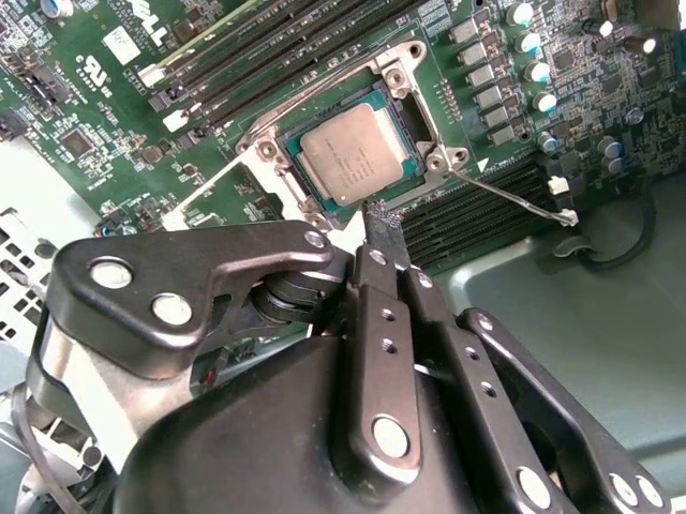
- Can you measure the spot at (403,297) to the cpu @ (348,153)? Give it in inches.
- Around 4.3 inches.
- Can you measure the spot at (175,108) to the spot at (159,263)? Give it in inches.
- Around 5.7 inches.
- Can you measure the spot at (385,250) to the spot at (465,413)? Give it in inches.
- Around 2.4 inches.
